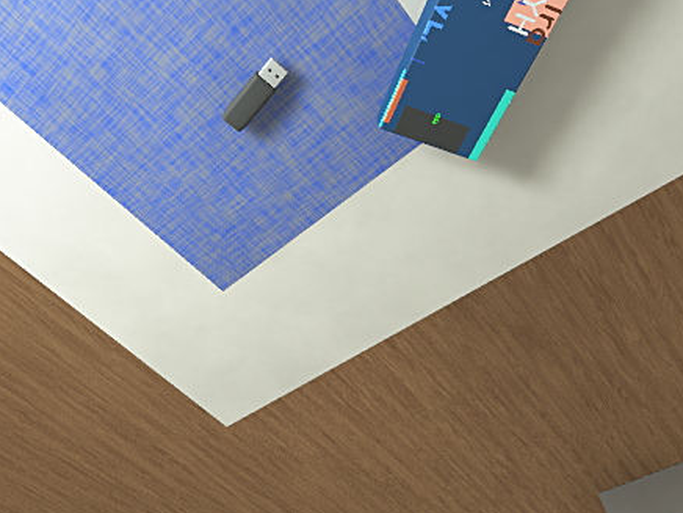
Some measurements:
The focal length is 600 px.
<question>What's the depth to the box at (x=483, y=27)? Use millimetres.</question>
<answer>The camera is 322 mm from the box at (x=483, y=27).</answer>
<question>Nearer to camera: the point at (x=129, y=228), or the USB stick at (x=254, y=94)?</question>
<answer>Should be the USB stick at (x=254, y=94).</answer>
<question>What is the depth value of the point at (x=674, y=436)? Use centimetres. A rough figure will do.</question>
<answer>180 cm.</answer>
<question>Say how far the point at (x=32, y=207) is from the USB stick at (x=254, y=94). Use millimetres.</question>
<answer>Around 174 mm, point to point.</answer>
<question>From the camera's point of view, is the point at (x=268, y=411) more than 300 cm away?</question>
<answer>no</answer>
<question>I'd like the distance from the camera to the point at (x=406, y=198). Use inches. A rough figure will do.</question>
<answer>About 16 in.</answer>
